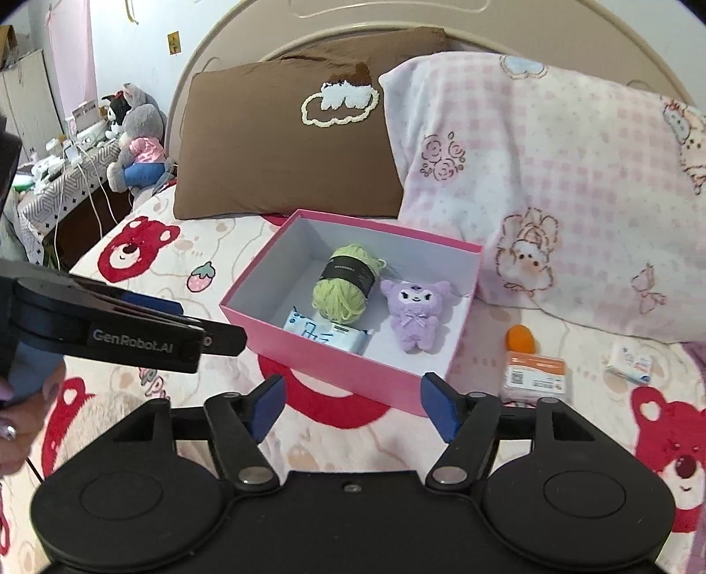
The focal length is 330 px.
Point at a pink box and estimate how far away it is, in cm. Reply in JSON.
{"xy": [278, 281], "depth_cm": 50.0}
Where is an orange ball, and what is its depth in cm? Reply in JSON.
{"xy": [518, 339], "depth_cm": 39.4}
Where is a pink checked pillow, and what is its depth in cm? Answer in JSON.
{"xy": [577, 178], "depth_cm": 35.2}
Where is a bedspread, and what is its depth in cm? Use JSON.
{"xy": [189, 264], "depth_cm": 62.0}
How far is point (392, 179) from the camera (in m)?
0.526
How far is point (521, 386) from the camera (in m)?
0.357
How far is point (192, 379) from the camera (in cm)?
44.3
